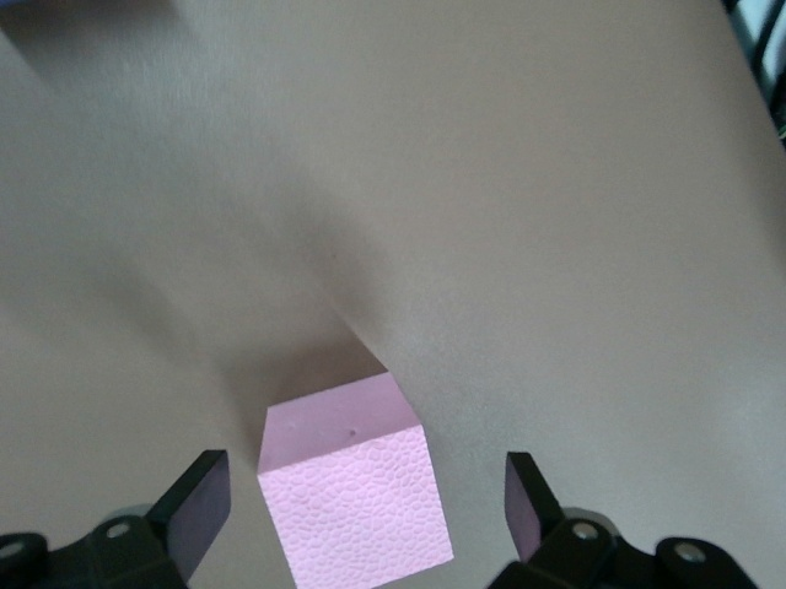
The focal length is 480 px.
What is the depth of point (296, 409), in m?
0.214
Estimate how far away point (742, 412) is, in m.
0.277
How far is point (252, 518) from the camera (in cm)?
23.1
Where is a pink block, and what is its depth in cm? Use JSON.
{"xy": [348, 484], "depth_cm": 17.1}
